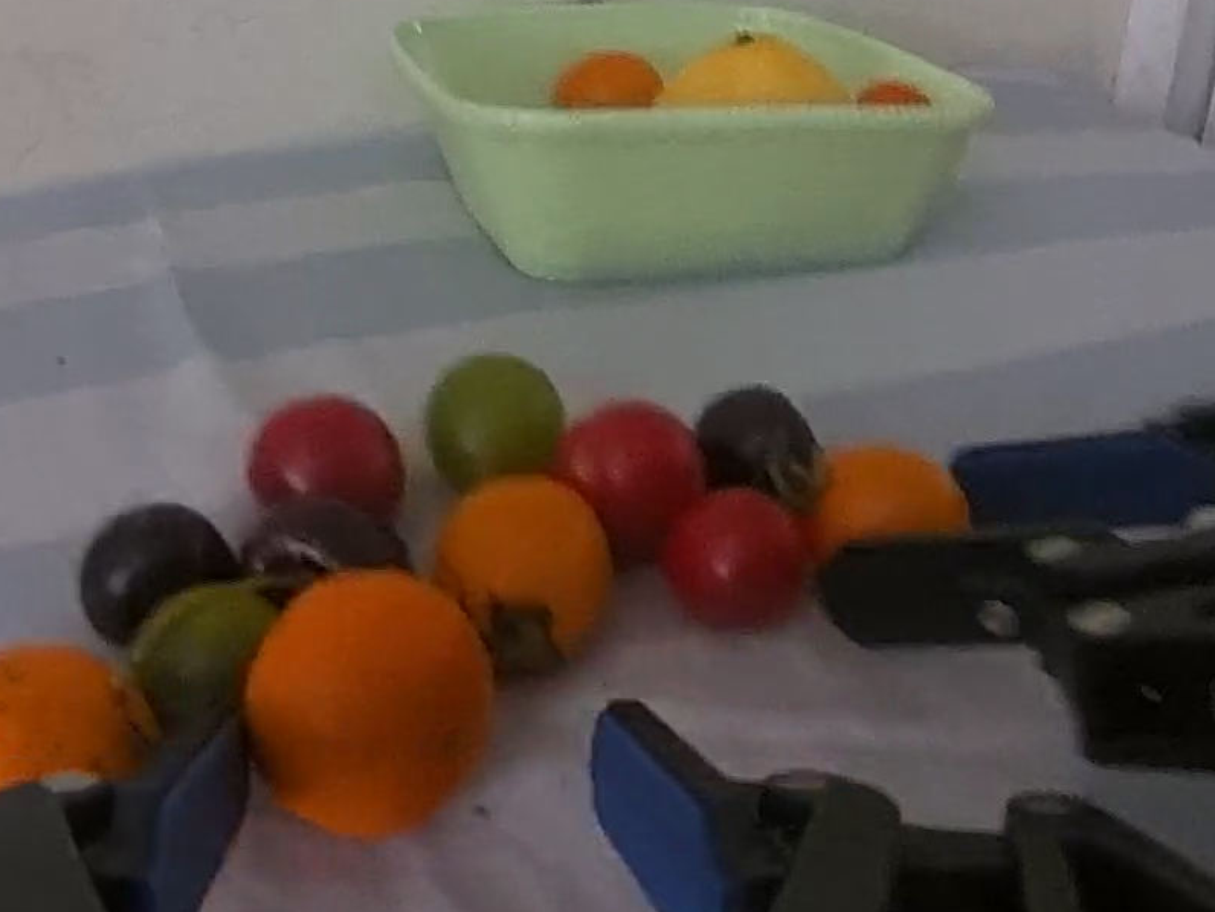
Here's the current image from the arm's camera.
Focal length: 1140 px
The segment joining the light green basket seen at [702, 196] and the yellow fruit seen at [756, 74] has a length of 2 inches.
The camera is separated from the yellow fruit seen at [756, 74] by 12 inches.
Comparing the light green basket seen at [702, 196] with the large orange fruit seen at [370, 703], the nearer to the camera is the large orange fruit.
